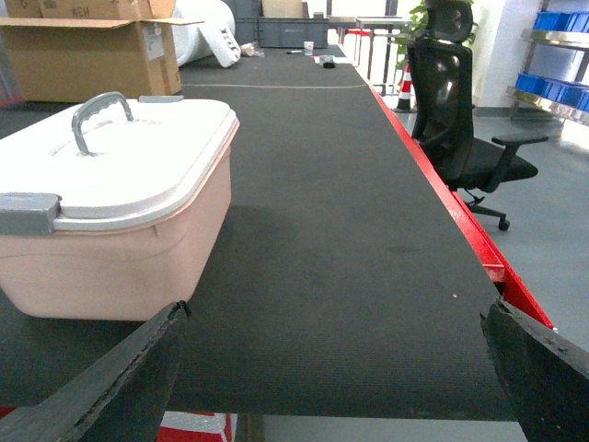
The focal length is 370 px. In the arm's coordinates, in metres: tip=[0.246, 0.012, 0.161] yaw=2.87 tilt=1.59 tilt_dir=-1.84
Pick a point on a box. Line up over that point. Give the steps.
Box: at (121, 252)
Where the gripper would land: below the picture
Offset right in the picture ~ -0.161 m
Offset up in the picture ~ 0.184 m
Picture right, in the arm's axes = (cos(yaw), sin(yaw)) = (cos(2.87), sin(2.87)) = (-0.963, 0.268)
Picture up, in the arm's axes = (-sin(yaw), cos(yaw)) = (-0.268, -0.963)
Move = offset right * picture right + offset up * picture up = -0.161 * (-0.963, 0.268) + 0.184 * (-0.268, -0.963) = (0.106, -0.220) m
Goal = tip + move = (0.246, 0.012) + (0.106, -0.220) = (0.352, -0.208) m
Distance to move = sqrt(0.106**2 + (-0.220)**2) = 0.244 m
Already lined up (within 0.02 m)? 0.244 >= 0.02, so no
